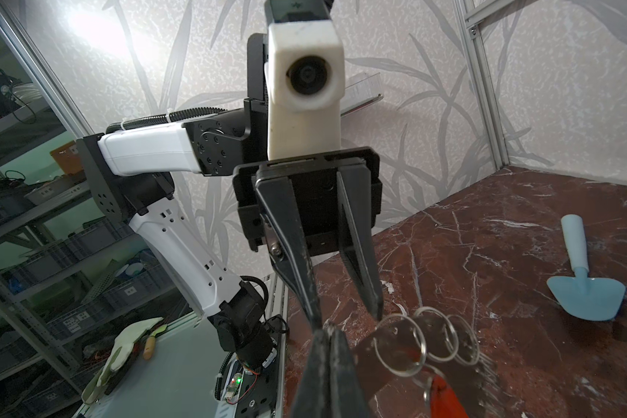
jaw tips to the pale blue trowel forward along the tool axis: 16.7 centimeters
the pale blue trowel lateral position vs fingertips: right by 34.4 centimeters
